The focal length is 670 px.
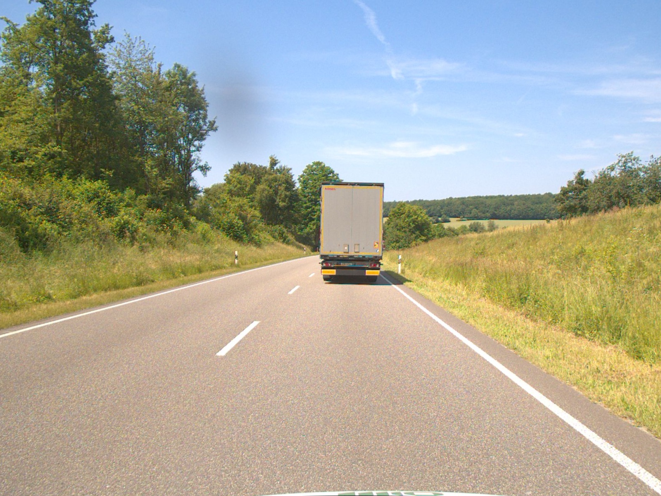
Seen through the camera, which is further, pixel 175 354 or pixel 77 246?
pixel 77 246

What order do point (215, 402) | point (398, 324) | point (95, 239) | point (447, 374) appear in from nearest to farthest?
point (215, 402) < point (447, 374) < point (398, 324) < point (95, 239)

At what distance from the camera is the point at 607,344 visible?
10712 mm

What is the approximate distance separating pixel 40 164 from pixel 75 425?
139 ft

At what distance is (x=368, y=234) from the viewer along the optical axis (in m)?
26.1

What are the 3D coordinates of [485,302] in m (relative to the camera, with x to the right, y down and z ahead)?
(4.45, 1.49, 19.06)

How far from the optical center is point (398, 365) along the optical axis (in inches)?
337

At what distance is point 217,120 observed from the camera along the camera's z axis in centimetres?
7179

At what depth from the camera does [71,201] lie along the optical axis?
113ft

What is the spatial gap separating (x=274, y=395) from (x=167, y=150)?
64.6m

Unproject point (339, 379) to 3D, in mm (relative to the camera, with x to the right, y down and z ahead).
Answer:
(106, 1431, 7648)

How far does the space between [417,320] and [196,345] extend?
529 centimetres

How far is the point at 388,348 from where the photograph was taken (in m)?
10.2

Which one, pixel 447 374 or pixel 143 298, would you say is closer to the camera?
pixel 447 374

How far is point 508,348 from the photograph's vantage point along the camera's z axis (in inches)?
402

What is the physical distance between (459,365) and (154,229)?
35.1 meters

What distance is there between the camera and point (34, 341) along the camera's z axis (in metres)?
10.5

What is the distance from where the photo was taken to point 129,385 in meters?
7.29

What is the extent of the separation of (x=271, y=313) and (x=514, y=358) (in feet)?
22.9

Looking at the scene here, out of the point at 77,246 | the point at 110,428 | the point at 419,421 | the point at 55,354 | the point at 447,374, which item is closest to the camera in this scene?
the point at 110,428

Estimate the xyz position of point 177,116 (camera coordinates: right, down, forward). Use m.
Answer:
(-14.57, -11.92, 64.08)

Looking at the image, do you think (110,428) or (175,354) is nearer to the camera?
(110,428)

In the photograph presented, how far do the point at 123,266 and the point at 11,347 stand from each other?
15385 millimetres
